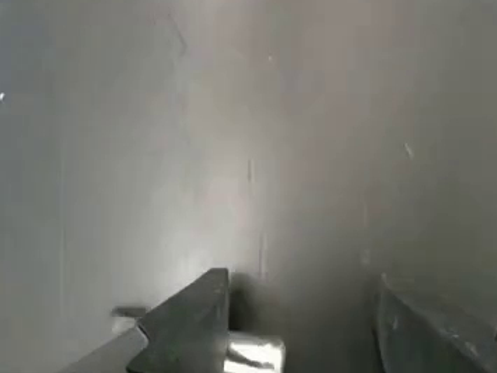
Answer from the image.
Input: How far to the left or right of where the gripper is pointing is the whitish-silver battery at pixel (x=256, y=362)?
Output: Should be 1.1 cm to the left.
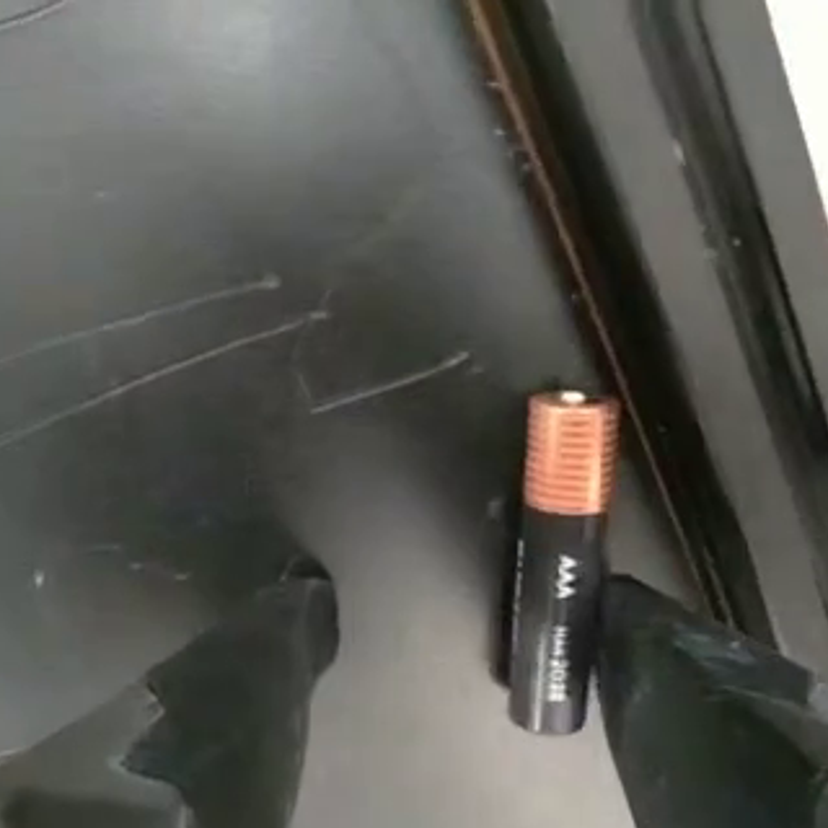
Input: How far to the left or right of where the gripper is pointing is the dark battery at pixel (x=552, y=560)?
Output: Should be 1.3 cm to the right.
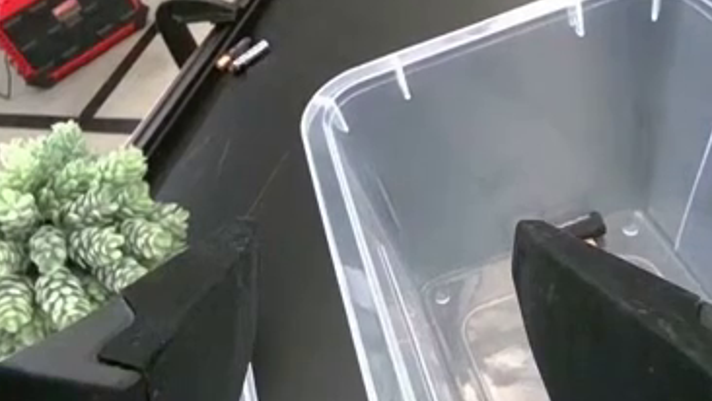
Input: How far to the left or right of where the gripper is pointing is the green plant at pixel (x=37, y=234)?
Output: Should be 16.5 cm to the left.
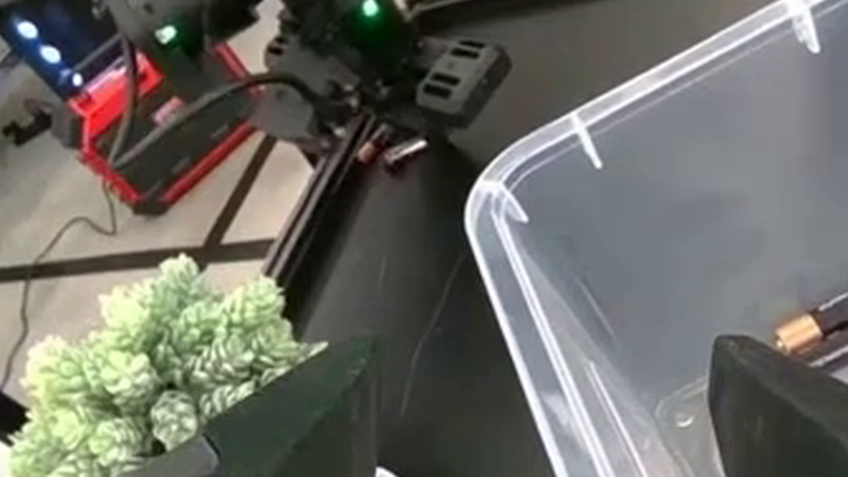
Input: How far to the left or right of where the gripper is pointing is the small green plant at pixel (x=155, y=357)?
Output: Should be 15.0 cm to the left.
